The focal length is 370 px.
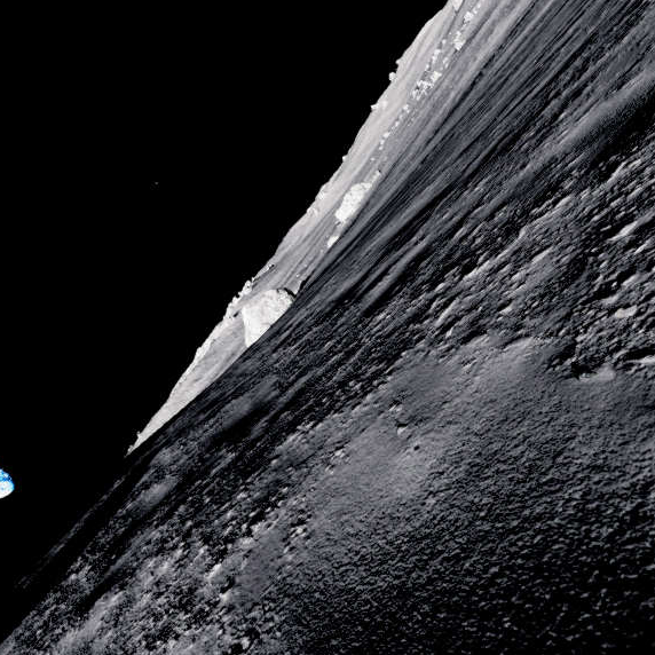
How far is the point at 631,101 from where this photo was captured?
2.19 metres

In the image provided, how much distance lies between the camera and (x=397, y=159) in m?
44.1

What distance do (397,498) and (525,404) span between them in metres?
0.49

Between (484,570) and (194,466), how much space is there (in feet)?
14.3

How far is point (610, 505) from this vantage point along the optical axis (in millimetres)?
708

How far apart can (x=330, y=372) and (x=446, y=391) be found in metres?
1.70

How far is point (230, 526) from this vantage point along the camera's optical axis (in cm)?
201

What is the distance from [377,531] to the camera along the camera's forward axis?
3.75 feet

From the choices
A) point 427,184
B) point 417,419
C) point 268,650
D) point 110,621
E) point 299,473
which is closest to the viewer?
point 268,650

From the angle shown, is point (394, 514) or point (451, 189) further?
point (451, 189)

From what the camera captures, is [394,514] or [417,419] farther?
[417,419]

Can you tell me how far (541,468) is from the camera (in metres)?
0.88

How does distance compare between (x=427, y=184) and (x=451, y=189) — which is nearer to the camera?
(x=451, y=189)

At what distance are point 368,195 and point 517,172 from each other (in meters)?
48.1

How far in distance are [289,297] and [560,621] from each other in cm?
3046

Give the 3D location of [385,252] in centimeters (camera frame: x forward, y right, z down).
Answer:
(578, 89, -117)

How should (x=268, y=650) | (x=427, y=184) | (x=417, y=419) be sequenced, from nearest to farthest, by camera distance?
(x=268, y=650) < (x=417, y=419) < (x=427, y=184)

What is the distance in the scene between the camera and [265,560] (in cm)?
149

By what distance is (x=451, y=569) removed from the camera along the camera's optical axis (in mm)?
860

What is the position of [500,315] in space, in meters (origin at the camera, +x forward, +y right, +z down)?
(1.58, 0.73, -0.05)

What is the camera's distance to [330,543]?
4.16ft

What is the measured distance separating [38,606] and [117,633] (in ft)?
12.6

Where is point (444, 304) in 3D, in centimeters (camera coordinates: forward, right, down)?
(219, 69, -14)
